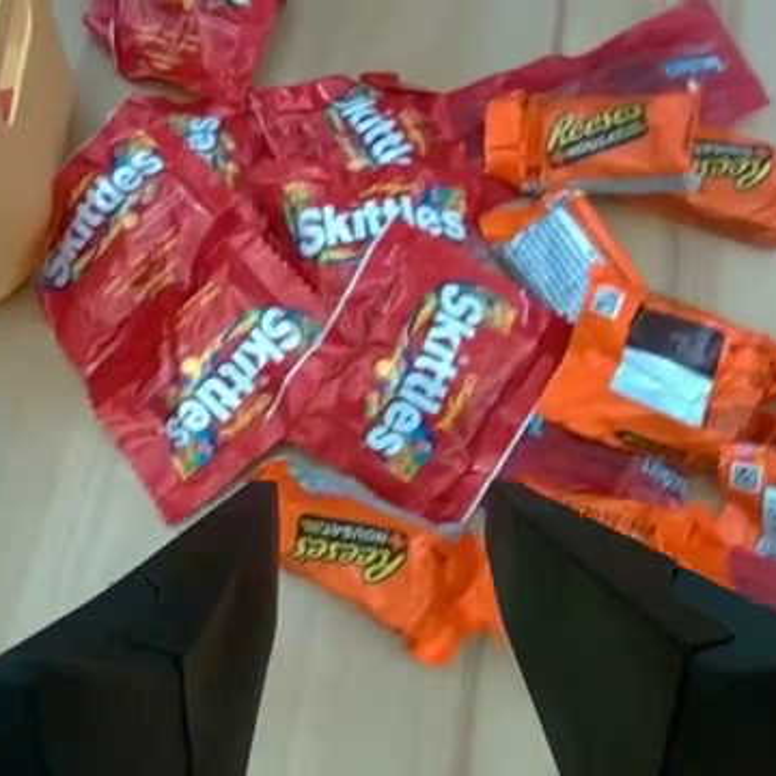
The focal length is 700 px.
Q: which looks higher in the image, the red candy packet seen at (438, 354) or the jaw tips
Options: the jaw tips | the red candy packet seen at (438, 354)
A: the red candy packet seen at (438, 354)
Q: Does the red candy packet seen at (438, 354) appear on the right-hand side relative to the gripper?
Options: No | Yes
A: Yes
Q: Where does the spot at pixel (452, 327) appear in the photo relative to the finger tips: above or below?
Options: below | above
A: above
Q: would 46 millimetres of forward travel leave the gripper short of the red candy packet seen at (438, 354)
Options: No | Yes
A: Yes
